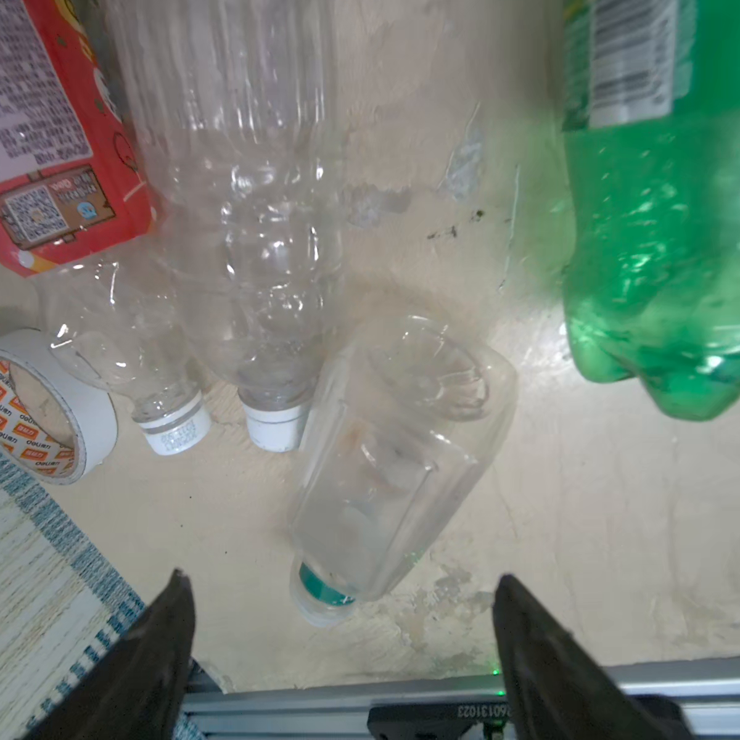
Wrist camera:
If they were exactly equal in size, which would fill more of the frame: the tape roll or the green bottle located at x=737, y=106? the green bottle
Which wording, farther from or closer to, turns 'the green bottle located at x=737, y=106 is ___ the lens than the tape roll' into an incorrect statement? farther from
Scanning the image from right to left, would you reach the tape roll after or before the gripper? after
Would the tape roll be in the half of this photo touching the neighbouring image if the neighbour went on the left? yes
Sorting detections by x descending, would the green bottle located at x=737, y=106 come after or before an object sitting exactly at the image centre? before
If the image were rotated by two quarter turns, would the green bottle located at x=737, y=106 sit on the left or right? left
